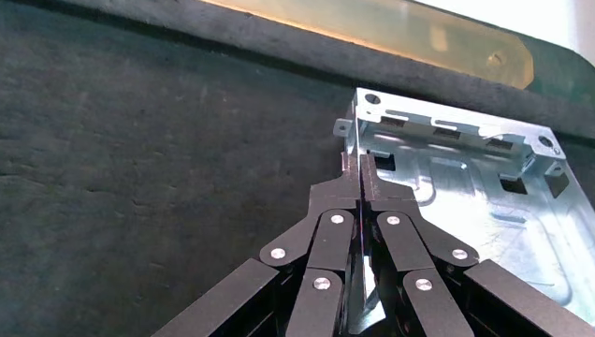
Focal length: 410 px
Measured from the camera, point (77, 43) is 19.6 centimeters away.
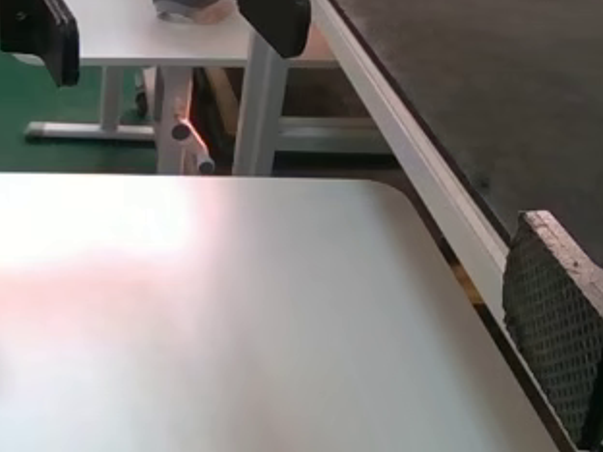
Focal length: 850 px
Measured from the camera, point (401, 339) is 80.2 centimeters away.
